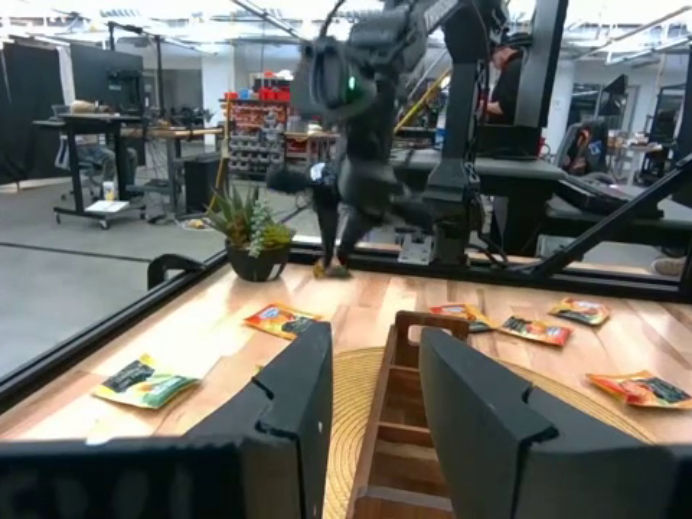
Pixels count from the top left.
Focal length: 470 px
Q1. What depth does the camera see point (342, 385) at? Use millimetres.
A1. 481 millimetres

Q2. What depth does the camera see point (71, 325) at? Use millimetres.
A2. 2008 millimetres

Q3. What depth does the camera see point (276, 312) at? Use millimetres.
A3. 654 millimetres

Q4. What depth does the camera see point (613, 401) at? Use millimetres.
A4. 493 millimetres

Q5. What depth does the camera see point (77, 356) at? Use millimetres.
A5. 543 millimetres

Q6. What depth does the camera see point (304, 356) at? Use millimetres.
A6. 86 millimetres

